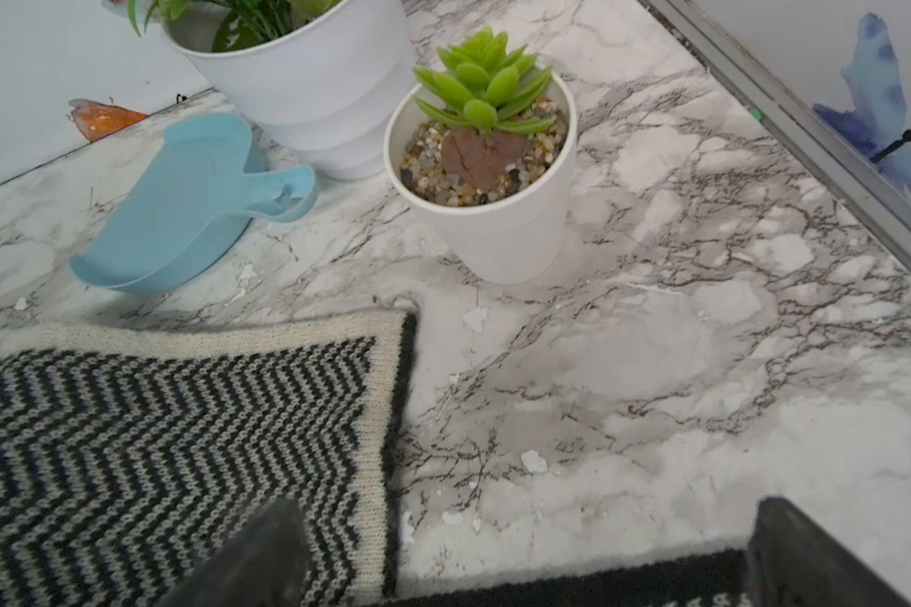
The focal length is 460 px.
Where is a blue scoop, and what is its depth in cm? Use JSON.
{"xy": [204, 187], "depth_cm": 34.1}
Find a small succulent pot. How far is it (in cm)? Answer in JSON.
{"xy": [501, 230], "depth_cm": 20.8}
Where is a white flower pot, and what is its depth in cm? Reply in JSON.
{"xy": [318, 84], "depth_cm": 25.0}
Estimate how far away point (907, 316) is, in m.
0.23
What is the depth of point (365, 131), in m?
0.29
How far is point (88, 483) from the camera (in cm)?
22.2
